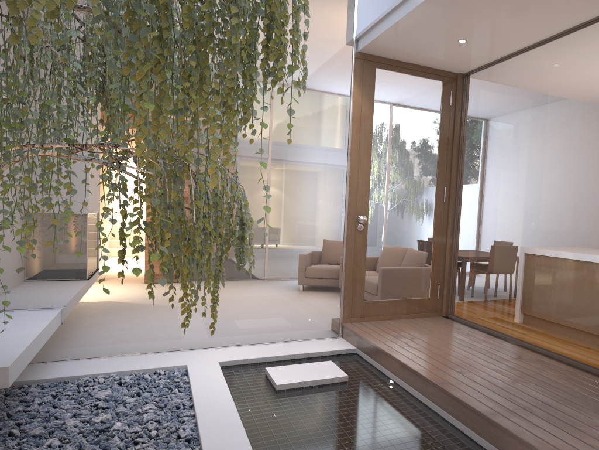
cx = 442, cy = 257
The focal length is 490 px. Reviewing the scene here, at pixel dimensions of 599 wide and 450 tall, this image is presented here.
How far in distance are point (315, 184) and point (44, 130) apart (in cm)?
295

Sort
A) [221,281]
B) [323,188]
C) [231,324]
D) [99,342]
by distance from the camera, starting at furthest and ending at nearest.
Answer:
1. [323,188]
2. [231,324]
3. [99,342]
4. [221,281]

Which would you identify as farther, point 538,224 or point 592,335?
point 538,224

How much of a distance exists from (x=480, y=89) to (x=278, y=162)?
198 cm

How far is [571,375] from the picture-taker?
131 inches

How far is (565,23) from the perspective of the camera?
3580mm

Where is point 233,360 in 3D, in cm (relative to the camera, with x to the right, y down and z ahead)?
(-156, 78, 378)

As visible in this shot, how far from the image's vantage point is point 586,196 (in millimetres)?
3508

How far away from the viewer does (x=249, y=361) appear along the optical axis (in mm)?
3842

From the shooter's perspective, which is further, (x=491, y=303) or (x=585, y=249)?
(x=491, y=303)

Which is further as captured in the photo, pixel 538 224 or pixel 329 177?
pixel 329 177

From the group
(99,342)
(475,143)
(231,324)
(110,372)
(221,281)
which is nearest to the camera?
(221,281)

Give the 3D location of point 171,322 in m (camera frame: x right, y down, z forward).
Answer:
(-2.10, 0.51, 3.89)

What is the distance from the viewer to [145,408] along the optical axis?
114 inches

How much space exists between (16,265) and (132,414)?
1.56 meters

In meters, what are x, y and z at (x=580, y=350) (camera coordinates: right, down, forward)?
(1.04, 0.66, 3.53)

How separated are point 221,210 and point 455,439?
67.0 inches

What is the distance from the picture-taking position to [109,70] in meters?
2.17

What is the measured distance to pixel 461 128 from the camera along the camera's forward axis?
4951mm

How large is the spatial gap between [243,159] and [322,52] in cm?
115

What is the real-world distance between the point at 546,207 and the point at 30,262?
12.2 ft

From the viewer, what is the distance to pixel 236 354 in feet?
12.9

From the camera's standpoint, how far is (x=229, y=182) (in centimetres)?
230
